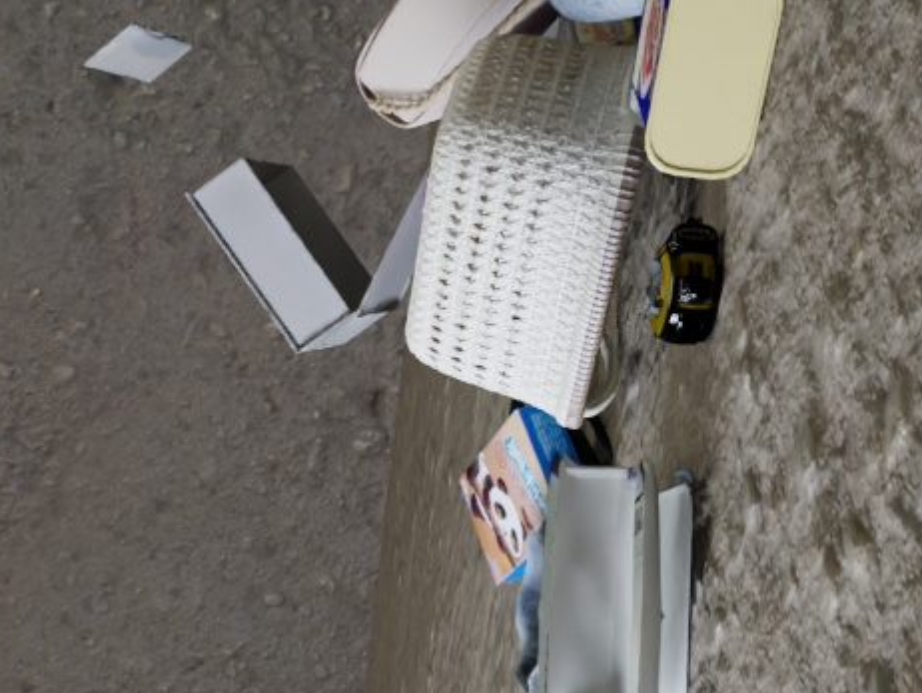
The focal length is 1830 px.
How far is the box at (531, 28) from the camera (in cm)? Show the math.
Edges: (560, 19), (417, 193)
Physical size ~ 18.2 cm
Apparent size = sqrt((560 - 417)**2 + (193 - 19)**2) = 225 px
Depth = focal length * physical size / apparent size = 1830 * 18.2 / 225 = 148.0 cm
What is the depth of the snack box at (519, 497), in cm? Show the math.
Edges: (568, 430), (490, 573)
Physical size ~ 11.7 cm
Apparent size = sqrt((568 - 490)**2 + (573 - 430)**2) = 163 px
Depth = focal length * physical size / apparent size = 1830 * 11.7 / 163 = 131.4 cm
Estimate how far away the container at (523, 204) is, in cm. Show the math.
Edges: (568, 30), (489, 392)
Physical size ~ 23.6 cm
Apparent size = sqrt((568 - 489)**2 + (392 - 30)**2) = 371 px
Depth = focal length * physical size / apparent size = 1830 * 23.6 / 371 = 116.4 cm
